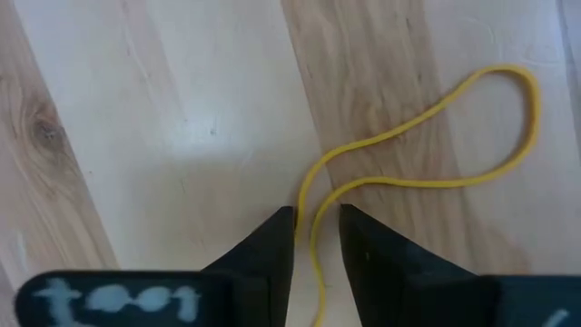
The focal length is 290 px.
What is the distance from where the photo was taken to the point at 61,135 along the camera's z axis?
0.104 meters

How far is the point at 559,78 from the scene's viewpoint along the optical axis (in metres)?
0.102

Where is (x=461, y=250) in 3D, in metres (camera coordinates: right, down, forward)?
(0.064, 0.032, 0.110)

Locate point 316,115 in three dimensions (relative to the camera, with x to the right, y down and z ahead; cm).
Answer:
(0.8, -1.8, 10.3)

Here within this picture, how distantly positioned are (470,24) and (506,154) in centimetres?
4.7

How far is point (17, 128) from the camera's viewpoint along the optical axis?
10.3cm

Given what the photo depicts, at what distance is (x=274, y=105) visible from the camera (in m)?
0.103

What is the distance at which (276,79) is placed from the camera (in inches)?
3.99

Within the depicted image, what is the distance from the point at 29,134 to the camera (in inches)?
4.08

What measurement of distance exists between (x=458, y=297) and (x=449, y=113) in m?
0.076

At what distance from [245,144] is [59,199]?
2.83 inches

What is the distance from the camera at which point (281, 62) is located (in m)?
0.100

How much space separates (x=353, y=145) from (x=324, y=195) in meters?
0.021

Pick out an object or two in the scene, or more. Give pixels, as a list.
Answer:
- yellow band (427, 115)

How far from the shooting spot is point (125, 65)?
0.329 ft
